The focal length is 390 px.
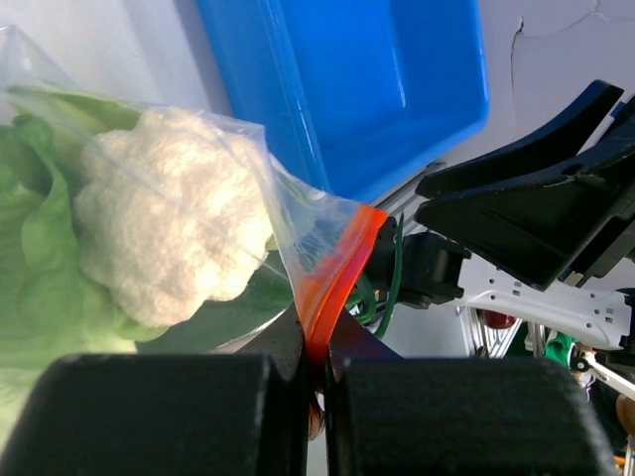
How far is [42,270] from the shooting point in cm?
23.1

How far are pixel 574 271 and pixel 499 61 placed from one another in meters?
0.512

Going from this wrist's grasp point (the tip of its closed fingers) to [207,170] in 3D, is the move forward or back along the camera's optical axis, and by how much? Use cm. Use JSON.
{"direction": "forward", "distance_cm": 7.9}

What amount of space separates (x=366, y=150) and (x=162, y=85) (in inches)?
10.25

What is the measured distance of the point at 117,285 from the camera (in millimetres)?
230

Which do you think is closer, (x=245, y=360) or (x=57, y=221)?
(x=245, y=360)

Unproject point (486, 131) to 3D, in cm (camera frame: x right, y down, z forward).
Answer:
(28.9, -17.6, 66.1)

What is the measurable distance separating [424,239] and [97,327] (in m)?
0.358

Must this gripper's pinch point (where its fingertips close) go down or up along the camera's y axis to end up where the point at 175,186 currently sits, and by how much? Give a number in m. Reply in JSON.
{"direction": "up", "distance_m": 0.045}

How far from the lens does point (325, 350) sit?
0.084 m

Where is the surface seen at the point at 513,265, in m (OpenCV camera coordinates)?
(0.108, 0.017, 0.213)

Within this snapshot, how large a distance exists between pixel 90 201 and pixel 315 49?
0.352 metres

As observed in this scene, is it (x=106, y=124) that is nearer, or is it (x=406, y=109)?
(x=106, y=124)

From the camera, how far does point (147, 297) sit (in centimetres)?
22.9

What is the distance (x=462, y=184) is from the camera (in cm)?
23.1

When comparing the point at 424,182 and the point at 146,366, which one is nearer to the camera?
the point at 146,366

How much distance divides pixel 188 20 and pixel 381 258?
337 millimetres

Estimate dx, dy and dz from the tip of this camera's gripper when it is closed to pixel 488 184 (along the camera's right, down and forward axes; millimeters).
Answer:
(94, -44, 60)

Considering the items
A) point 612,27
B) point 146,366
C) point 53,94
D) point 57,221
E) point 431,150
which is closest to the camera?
point 146,366

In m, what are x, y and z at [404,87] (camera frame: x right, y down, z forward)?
(0.136, -0.231, 0.613)

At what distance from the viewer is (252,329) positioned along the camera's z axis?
10.53 inches

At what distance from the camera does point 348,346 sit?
3.33 inches

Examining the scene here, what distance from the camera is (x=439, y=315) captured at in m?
0.747

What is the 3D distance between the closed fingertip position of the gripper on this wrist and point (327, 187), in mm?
180

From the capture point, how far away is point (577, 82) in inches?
21.61

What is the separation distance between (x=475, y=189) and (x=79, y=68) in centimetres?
30.4

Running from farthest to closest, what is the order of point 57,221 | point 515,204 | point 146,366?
point 57,221, point 515,204, point 146,366
